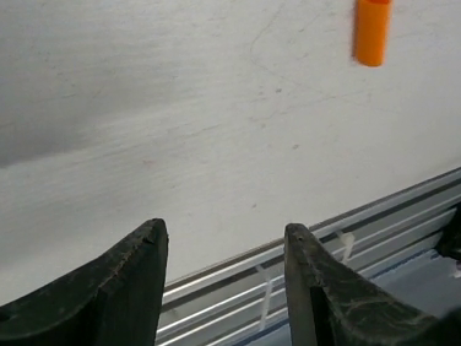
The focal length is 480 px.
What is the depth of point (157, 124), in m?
0.179
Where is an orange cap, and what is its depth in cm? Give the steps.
Position in the image: (374, 5)
Edge pixels: (356, 26), (388, 28)
Size in the image = √((388 − 356)² + (28 − 26)²) = 32 px
Real size ≈ 1.3 cm
Depth = focal length × real size / size in the image = 480 × 1.3 / 32 = 19.5 cm
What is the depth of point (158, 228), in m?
0.149
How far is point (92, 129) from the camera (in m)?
0.165
